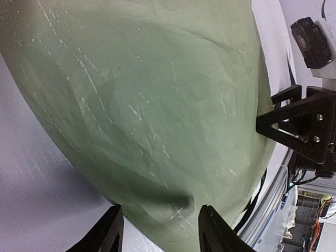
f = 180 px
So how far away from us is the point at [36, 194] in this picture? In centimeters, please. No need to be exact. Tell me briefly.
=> The camera is separated from the point at [36, 194] by 7cm.
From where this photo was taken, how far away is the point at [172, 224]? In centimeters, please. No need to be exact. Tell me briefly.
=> The distance between the lens and the point at [172, 224] is 12cm.
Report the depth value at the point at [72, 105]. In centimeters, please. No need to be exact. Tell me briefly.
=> The point at [72, 105] appears at a camera distance of 8cm.
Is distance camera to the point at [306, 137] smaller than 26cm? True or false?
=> True.
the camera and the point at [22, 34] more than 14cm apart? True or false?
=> False.
